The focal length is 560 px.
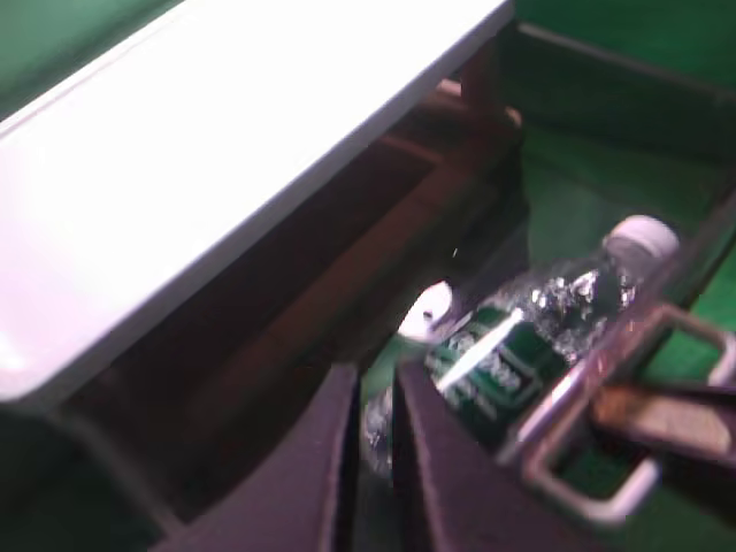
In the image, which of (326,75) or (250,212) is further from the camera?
(326,75)

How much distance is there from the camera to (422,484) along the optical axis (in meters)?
0.07

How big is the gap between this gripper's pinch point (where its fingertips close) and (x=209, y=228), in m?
0.16

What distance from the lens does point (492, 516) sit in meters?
0.07

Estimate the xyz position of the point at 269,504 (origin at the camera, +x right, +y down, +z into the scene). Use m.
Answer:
(-0.012, 0.030, 0.069)

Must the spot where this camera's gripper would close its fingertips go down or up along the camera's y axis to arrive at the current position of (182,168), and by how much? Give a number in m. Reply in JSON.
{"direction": "up", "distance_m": 0.078}

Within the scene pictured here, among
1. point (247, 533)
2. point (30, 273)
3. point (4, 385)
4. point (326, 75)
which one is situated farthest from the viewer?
point (326, 75)

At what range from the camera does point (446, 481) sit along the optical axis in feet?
0.25

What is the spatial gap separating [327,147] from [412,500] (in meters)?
0.21

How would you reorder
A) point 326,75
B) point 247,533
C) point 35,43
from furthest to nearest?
point 35,43
point 326,75
point 247,533

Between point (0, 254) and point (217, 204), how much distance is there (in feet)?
0.38

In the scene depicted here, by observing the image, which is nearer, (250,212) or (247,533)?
(247,533)

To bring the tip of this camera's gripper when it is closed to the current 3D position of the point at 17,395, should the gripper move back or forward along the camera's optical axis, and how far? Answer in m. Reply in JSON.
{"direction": "forward", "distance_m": 0.103}

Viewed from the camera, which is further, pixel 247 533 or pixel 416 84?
pixel 416 84

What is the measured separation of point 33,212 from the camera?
1.001 feet

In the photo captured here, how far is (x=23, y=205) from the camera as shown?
312 millimetres

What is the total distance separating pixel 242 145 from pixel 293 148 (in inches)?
1.26

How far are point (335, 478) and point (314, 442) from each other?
0.40 inches

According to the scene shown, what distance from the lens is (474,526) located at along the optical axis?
6.5 cm

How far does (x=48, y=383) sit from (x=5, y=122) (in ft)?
0.74

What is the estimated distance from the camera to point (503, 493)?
73mm

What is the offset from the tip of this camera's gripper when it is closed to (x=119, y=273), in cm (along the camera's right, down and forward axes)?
(-11.4, -2.5, 13.4)

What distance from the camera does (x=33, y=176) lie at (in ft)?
1.08

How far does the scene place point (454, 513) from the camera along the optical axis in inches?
2.66

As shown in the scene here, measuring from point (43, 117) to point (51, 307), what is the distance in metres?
0.18

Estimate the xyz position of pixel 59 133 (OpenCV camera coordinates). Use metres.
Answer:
(-0.192, -0.077, 0.355)

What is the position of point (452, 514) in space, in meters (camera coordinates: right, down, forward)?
(0.010, 0.030, 0.067)
